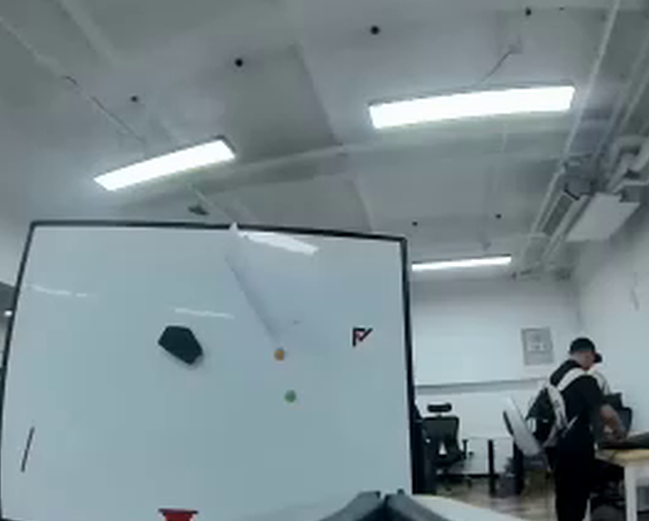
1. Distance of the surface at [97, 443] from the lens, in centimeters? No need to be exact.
90 cm
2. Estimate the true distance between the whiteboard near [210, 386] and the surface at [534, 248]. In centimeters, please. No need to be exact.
520 cm
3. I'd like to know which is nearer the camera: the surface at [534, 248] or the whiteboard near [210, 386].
the whiteboard near [210, 386]
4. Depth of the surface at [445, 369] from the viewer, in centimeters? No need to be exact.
530 cm
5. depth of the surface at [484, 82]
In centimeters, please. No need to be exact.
294 cm
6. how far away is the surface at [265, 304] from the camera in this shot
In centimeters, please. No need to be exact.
110 cm
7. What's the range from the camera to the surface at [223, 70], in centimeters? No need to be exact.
312 cm
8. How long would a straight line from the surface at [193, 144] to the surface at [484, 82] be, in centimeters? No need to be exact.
242 cm
